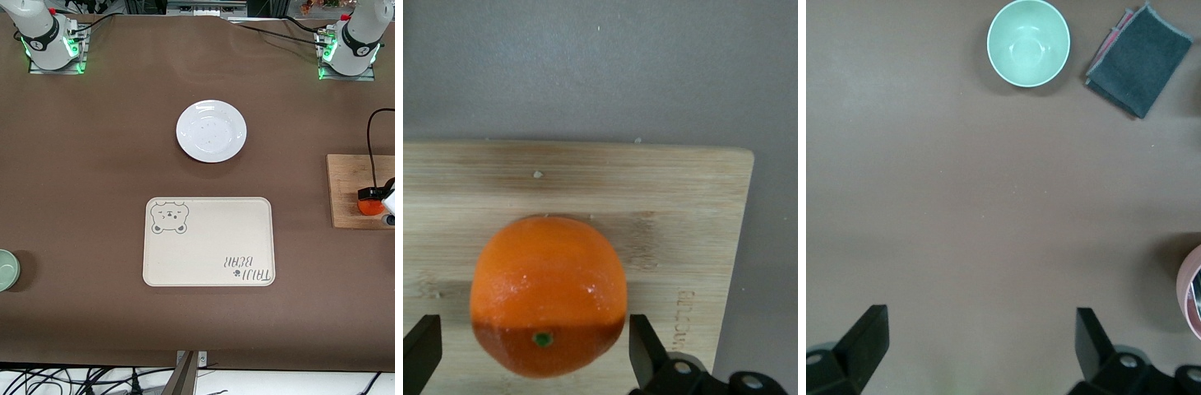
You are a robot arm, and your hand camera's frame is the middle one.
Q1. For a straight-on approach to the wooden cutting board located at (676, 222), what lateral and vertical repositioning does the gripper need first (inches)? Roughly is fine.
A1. right 3 in, up 2 in

